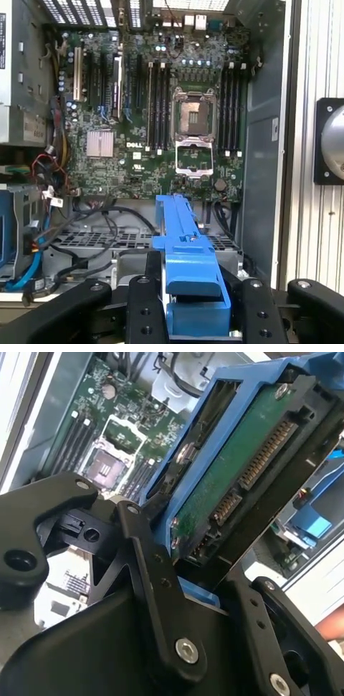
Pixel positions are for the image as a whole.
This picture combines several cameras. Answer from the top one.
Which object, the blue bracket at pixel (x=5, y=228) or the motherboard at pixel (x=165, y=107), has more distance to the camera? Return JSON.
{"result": "motherboard"}

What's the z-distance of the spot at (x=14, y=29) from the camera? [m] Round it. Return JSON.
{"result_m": 0.33}

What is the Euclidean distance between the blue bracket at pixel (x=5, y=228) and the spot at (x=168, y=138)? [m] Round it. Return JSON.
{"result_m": 0.29}

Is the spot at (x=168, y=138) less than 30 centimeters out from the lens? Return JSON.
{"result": false}

